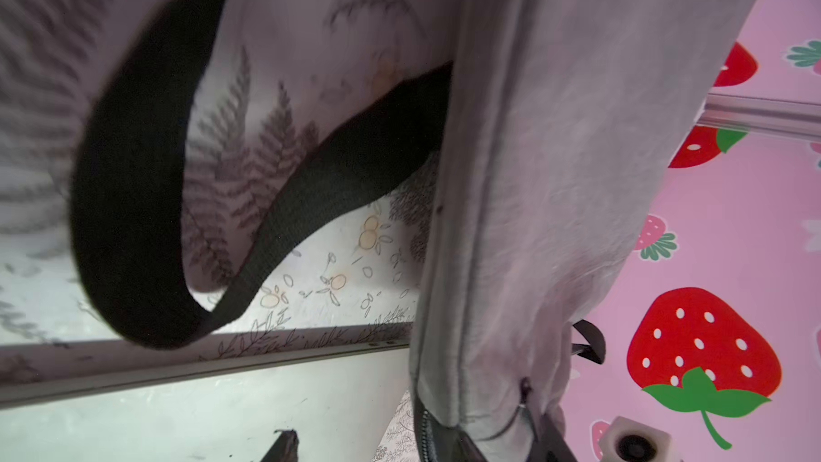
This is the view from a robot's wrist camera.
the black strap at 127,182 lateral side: Left.
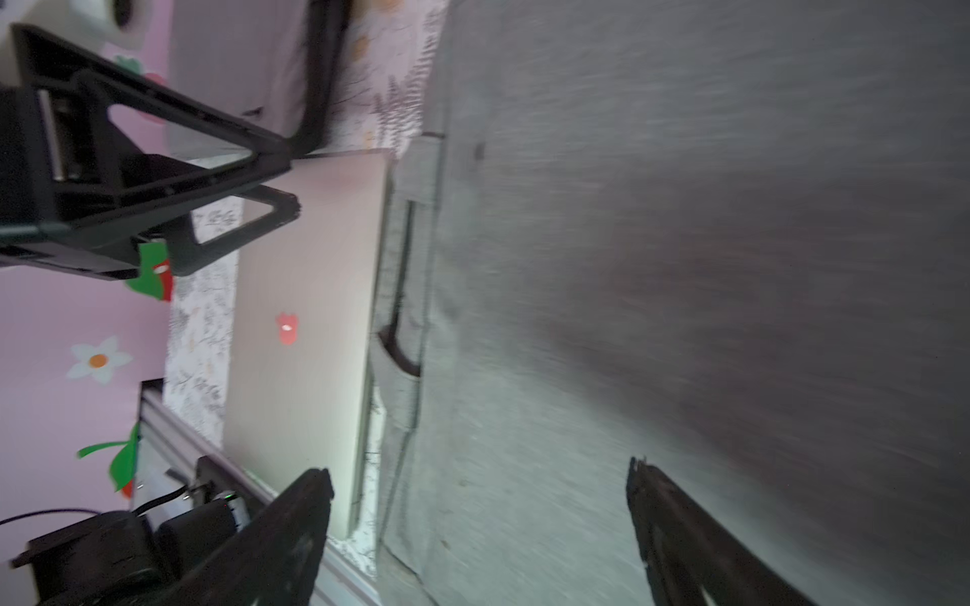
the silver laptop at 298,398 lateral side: Left.
